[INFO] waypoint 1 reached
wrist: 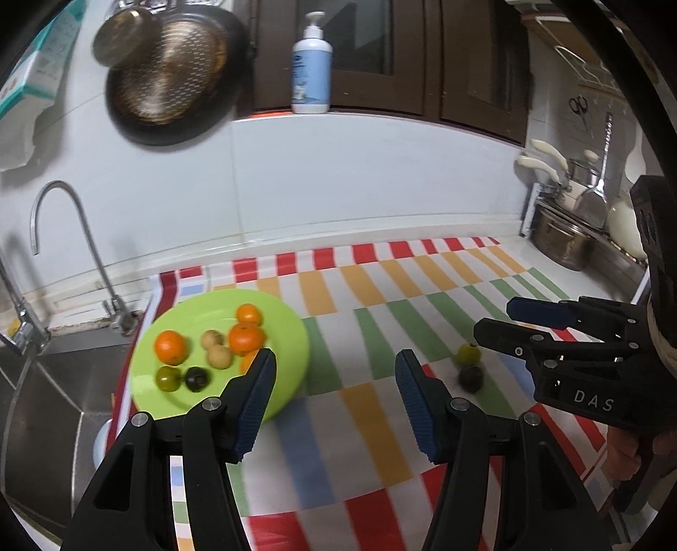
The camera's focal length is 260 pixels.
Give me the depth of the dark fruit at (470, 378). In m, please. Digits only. 0.231
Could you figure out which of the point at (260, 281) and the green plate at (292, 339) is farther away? point at (260, 281)
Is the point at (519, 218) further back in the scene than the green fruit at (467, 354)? Yes.
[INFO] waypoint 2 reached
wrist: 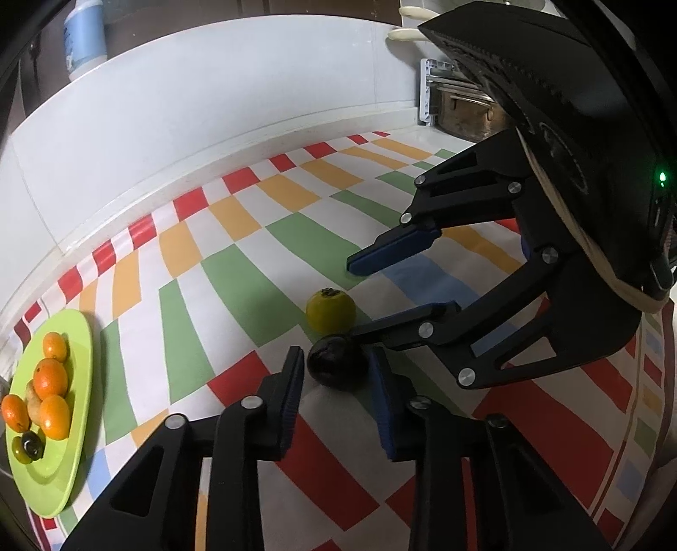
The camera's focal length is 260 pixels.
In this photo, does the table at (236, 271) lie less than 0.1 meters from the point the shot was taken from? No.
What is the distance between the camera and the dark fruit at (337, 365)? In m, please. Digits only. 0.117
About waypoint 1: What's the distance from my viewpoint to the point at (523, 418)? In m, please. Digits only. 0.061
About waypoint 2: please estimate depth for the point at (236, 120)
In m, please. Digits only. 0.288
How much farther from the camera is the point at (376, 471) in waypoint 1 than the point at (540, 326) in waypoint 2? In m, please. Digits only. 0.109
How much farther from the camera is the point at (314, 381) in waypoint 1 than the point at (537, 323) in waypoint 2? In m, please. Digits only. 0.185
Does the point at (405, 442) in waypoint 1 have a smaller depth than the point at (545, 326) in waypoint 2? No.
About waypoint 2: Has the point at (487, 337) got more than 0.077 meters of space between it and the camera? Yes.
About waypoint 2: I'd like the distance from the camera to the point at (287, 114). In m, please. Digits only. 0.331
